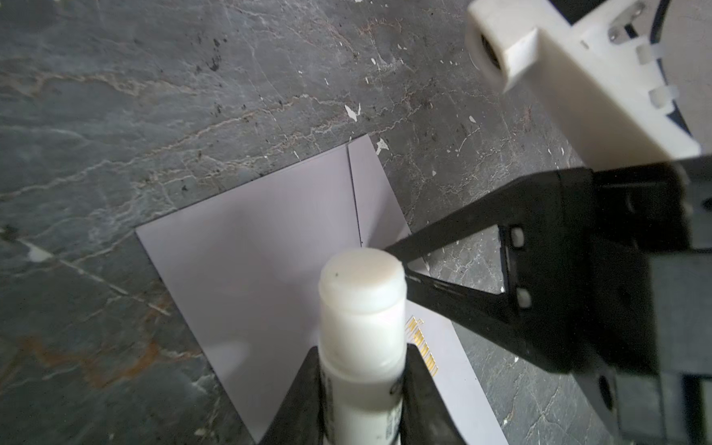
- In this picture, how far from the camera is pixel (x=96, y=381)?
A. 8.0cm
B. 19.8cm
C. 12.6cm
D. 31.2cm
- A
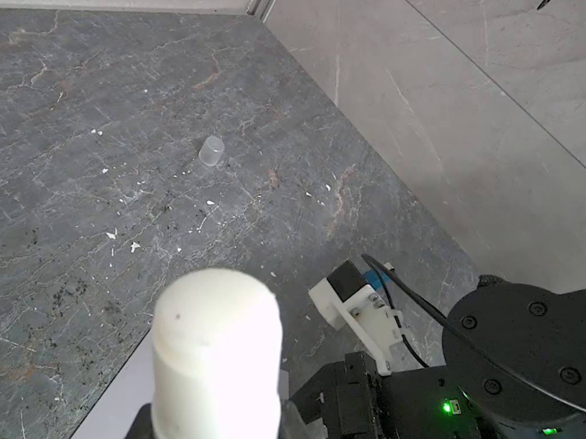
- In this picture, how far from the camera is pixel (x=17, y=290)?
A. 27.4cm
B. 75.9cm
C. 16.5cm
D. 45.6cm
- A
